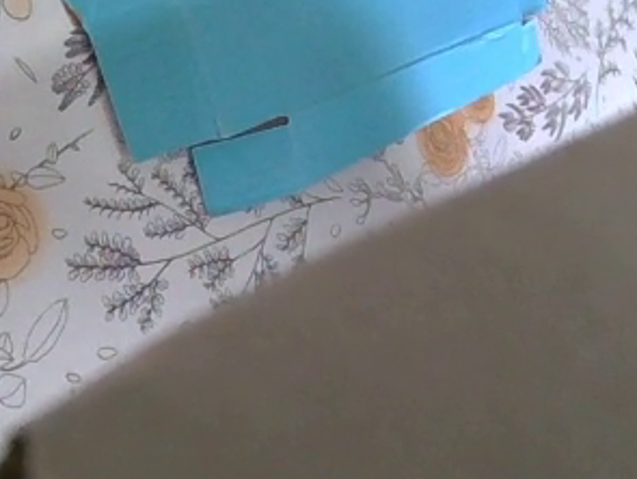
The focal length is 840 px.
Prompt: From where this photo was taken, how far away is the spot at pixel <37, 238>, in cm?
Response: About 22.5 centimetres

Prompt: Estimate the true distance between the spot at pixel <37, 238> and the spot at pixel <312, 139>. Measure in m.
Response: About 0.104 metres

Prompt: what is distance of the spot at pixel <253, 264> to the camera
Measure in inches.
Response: About 11.2 inches

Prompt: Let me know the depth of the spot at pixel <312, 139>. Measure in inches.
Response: About 11.4 inches

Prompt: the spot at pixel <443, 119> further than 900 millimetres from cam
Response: No

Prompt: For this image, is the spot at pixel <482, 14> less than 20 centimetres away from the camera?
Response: No

